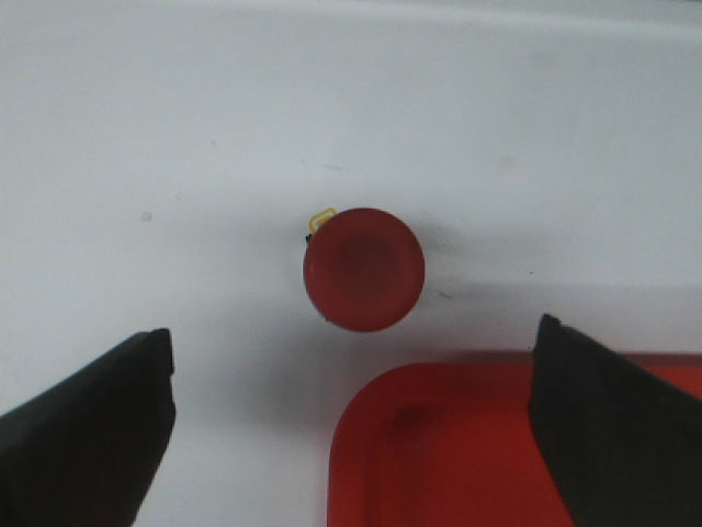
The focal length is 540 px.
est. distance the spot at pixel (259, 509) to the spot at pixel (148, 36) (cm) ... 21.2
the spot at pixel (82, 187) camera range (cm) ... 23.4
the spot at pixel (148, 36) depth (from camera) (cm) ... 24.2
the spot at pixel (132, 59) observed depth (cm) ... 24.0
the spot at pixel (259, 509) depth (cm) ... 23.1
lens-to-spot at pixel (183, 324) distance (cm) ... 23.4
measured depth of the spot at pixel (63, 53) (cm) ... 23.8
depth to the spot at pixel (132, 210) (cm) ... 23.6
